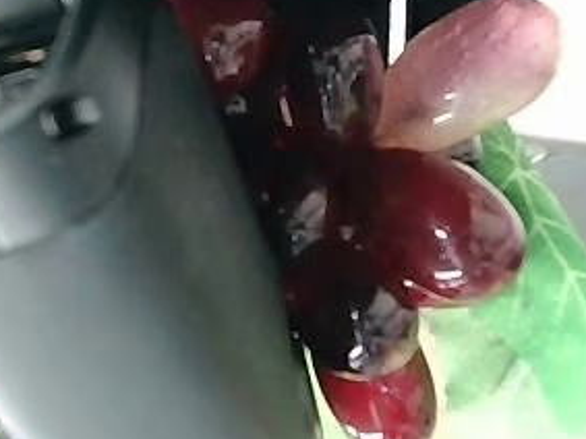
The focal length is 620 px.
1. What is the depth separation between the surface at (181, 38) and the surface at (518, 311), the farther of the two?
0.064 metres
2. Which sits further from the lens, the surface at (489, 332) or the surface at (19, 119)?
the surface at (489, 332)
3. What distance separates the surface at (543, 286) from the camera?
0.126 metres
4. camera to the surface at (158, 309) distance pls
0.061 metres
